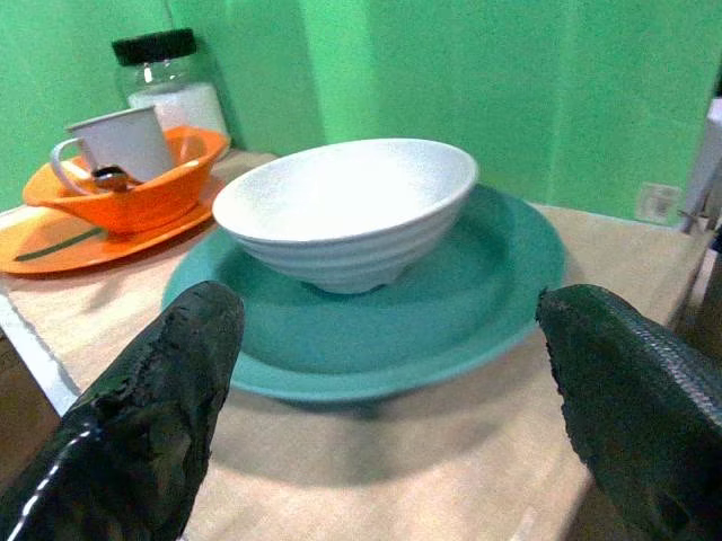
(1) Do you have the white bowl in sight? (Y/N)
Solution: Y.
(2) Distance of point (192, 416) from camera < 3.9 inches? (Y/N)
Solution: Y.
